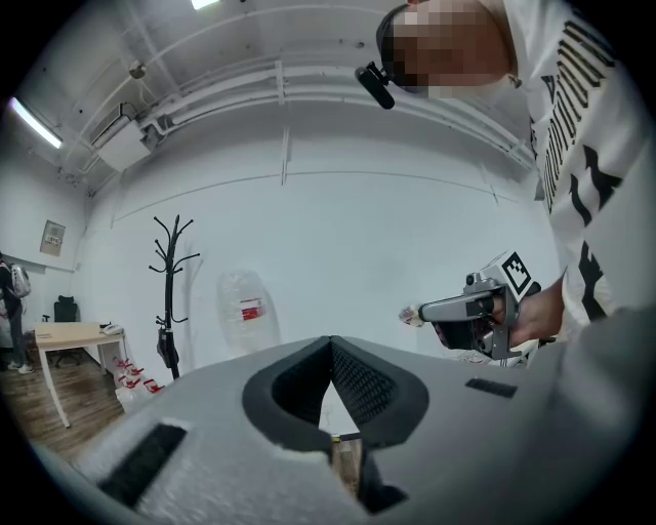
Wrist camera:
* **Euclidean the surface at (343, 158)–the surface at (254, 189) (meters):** 0.805
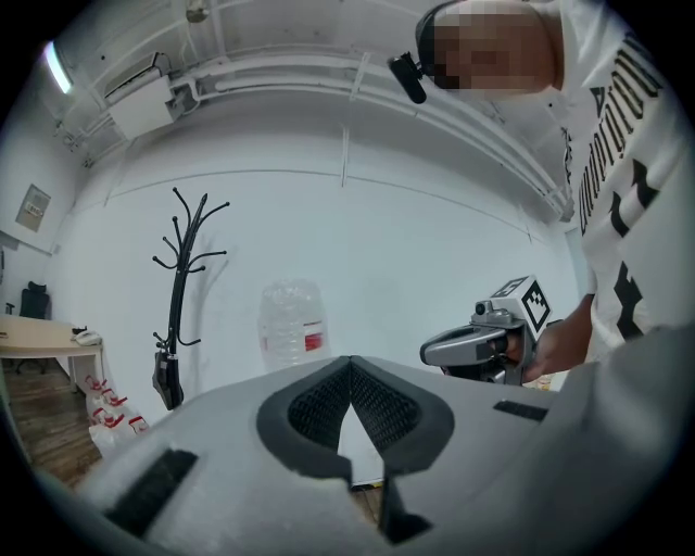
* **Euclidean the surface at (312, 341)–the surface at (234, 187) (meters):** 1.134
